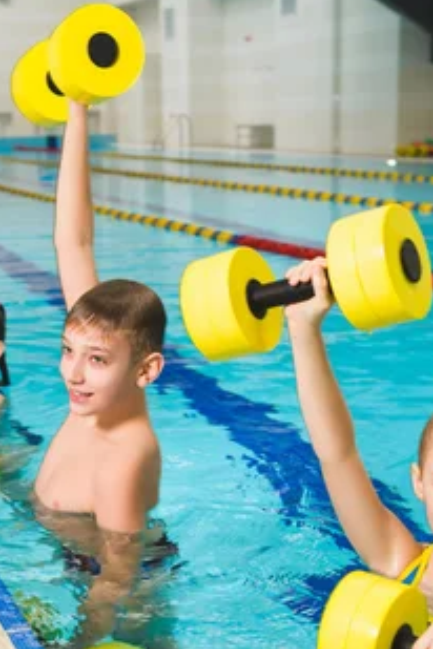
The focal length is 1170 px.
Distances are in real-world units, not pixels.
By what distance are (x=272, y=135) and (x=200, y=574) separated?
2624cm

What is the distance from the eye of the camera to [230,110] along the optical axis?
1229 inches

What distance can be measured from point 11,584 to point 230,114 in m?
28.8

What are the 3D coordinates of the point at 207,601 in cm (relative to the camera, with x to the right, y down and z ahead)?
(-2, 72, 302)

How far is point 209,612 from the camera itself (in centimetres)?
295

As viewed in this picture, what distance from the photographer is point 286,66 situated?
26.4m

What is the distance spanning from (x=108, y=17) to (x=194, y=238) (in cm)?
720

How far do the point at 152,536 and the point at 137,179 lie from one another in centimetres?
1591

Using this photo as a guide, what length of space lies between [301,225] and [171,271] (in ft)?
9.01

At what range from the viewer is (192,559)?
130 inches

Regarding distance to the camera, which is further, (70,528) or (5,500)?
(5,500)

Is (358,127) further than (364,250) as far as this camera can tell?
Yes

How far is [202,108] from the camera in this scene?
3113 cm

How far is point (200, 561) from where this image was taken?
10.9 feet

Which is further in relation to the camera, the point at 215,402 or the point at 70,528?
the point at 215,402

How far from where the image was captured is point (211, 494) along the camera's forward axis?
13.0 ft

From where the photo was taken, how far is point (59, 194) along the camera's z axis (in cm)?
340

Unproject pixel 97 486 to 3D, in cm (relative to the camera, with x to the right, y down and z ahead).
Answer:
(-31, 43, 307)

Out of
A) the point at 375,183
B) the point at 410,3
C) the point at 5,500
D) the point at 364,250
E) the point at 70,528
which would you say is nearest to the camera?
the point at 364,250

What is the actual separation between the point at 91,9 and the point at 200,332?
141 centimetres

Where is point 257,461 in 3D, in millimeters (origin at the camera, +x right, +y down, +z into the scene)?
(153, 510, 4340)

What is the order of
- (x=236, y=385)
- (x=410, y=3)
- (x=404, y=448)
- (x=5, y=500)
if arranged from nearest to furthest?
(x=5, y=500) → (x=404, y=448) → (x=236, y=385) → (x=410, y=3)

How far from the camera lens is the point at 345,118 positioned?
2411 centimetres
